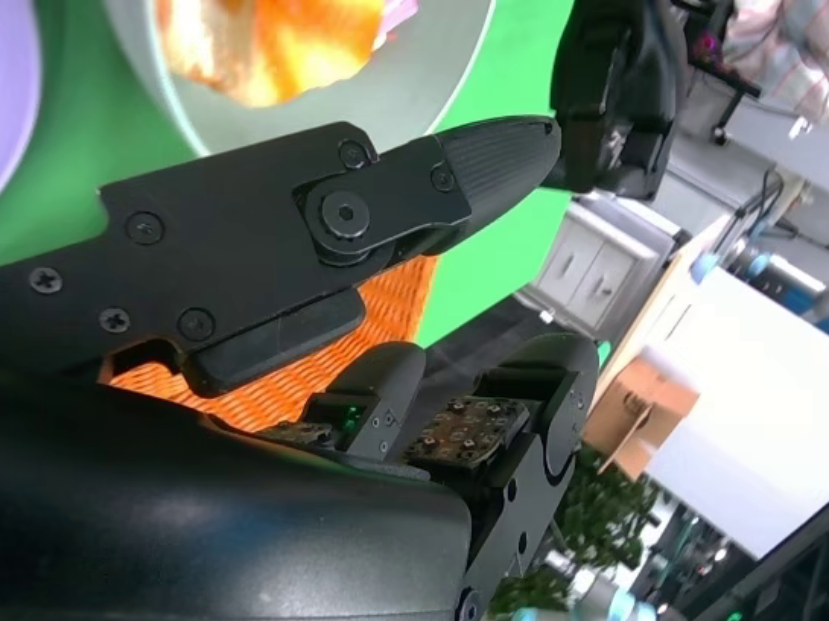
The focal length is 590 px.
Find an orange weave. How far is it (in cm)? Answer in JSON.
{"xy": [396, 296], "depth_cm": 49.0}
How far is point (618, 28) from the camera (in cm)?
33.0
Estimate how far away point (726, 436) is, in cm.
248.3
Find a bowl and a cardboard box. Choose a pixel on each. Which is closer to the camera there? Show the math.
Bowl: at (408, 84), depth: about 34.1 cm
Cardboard box: at (642, 407), depth: about 234.6 cm
Depths: 34.1 < 234.6
Closer: bowl
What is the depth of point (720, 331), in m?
2.336
